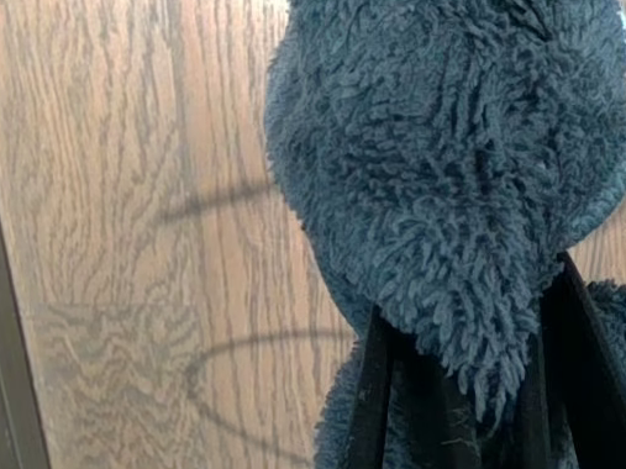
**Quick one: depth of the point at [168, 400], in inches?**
about 21.8 inches

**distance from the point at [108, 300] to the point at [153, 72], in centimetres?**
about 15.0 centimetres

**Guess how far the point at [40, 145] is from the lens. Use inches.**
about 19.6 inches

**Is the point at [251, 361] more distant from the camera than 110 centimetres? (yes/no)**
no

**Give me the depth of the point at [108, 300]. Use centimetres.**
about 53.2 centimetres

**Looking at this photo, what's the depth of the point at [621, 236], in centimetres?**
about 48.0 centimetres

